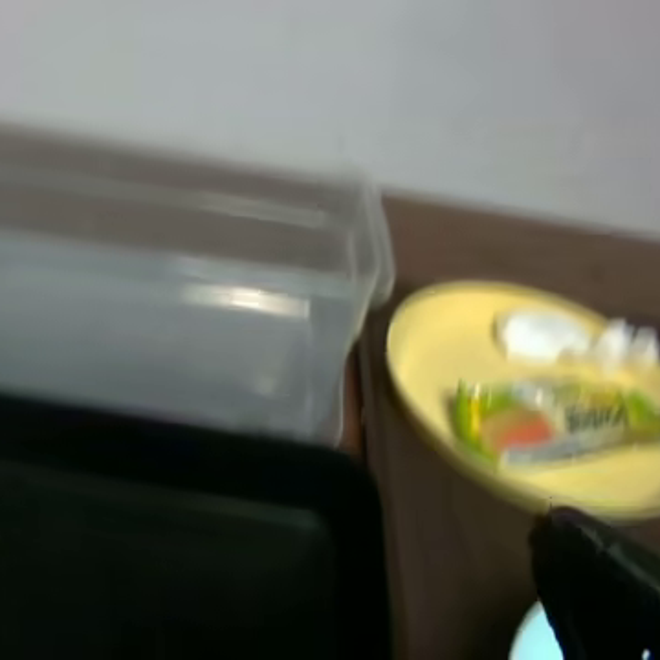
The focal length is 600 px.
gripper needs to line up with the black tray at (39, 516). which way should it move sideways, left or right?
left
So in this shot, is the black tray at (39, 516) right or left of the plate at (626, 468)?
left
